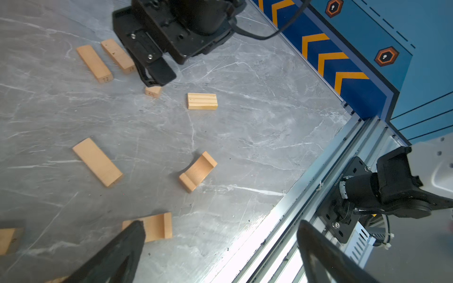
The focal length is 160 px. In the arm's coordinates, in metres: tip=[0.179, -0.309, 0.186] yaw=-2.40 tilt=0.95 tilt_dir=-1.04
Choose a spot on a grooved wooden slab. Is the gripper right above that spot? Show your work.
Grooved wooden slab: at (90, 57)
Going straight down, the gripper lands at: (186, 225)
Gap right in the picture ≈ -0.195 m
Gap up in the picture ≈ 0.258 m
Picture right, in the arm's axes = (cos(yaw), sin(yaw)) = (cos(-2.40), sin(-2.40)) = (-0.737, -0.675)
Picture up, in the arm's axes = (-sin(yaw), cos(yaw)) = (0.675, -0.737)
Move = gap right · picture right + gap up · picture up = -0.195 · (-0.737, -0.675) + 0.258 · (0.675, -0.737) = (0.318, -0.059) m
New position = tip + move = (0.179, -0.309) + (0.318, -0.059) = (0.497, -0.368) m
Distance to move = √(0.318² + (-0.059)²) = 0.323 m
Lined up (within 0.02 m)? 0.323 ≥ 0.02, so no
